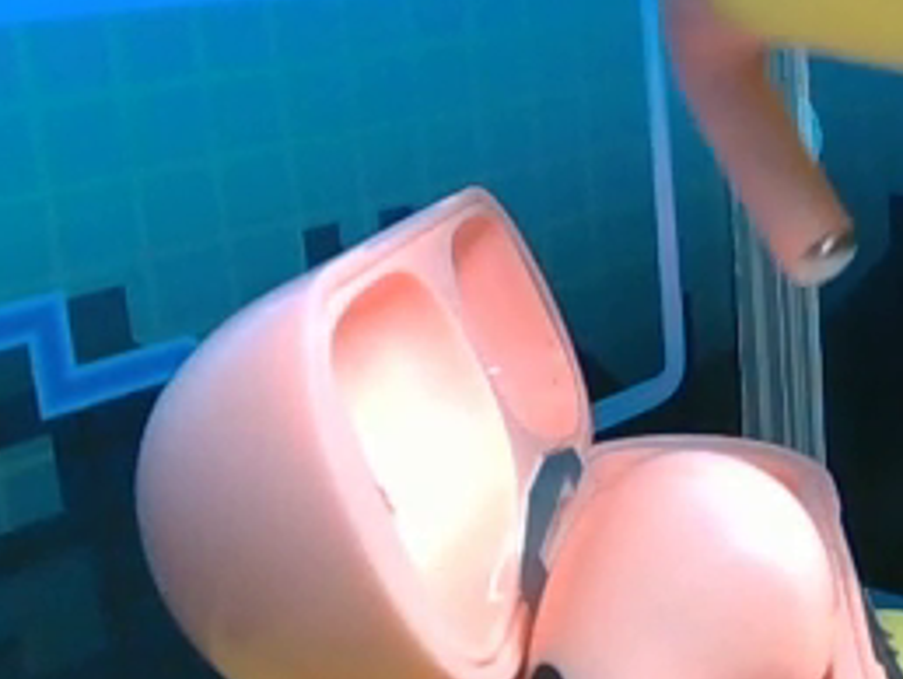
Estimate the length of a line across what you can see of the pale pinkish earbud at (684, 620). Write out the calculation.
Actual size ≈ 1.7 cm
Edges: (538, 616), (835, 626)
Apparent size = √((835 − 538)² + (626 − 616)²) = 297 px
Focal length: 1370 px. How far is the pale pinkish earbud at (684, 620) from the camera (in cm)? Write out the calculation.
Depth = focal length × actual size ÷ apparent size = 1370 × 1.7 ÷ 297 = 7.8 cm
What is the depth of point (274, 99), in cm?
61.2
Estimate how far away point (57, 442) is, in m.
0.548
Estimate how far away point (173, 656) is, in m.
0.592
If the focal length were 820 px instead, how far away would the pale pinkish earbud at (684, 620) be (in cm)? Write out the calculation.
Depth = focal length × actual size ÷ apparent size = 820 × 1.7 ÷ 297 = 4.7 cm
